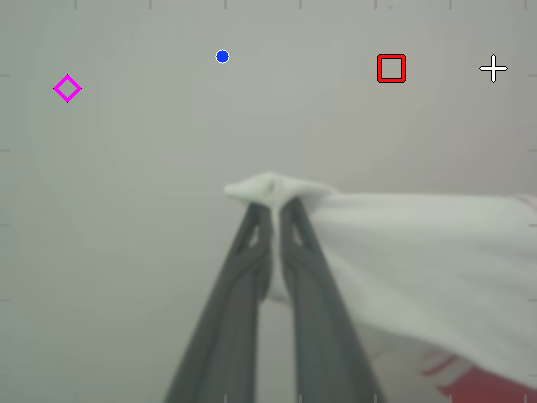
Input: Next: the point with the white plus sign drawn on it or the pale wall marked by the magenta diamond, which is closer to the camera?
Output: the point with the white plus sign drawn on it
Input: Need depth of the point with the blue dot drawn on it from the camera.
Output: 32.1 cm
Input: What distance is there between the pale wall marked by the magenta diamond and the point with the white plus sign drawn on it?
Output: 45.3 cm
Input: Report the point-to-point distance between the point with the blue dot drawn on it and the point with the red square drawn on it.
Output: 17.3 cm
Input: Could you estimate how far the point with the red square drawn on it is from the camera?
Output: 30.7 cm
